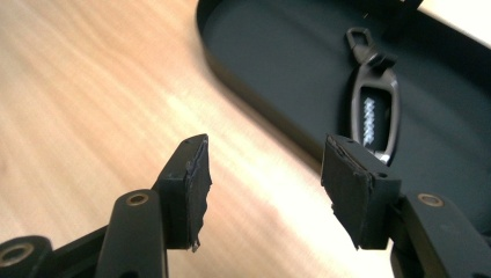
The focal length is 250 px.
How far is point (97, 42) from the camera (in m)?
0.236
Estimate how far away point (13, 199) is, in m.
0.181
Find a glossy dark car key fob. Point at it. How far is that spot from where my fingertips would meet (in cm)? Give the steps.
Where the fingertips would meet: pixel (265, 153), depth ≈ 11.2 cm
Glossy dark car key fob: pixel (375, 109), depth ≈ 19.1 cm
Ahead = object depth - fingertip depth = 19.1 - 11.2 = 7.9 cm
Right of the fingertips ≈ 9.1 cm
Down from the fingertips ≈ -2.9 cm
Distance = sqrt(ahead^2 + right^2 + down^2) = sqrt(7.9^2 + 9.1^2 + (-2.9)^2) = 12.4 cm
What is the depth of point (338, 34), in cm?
23.7
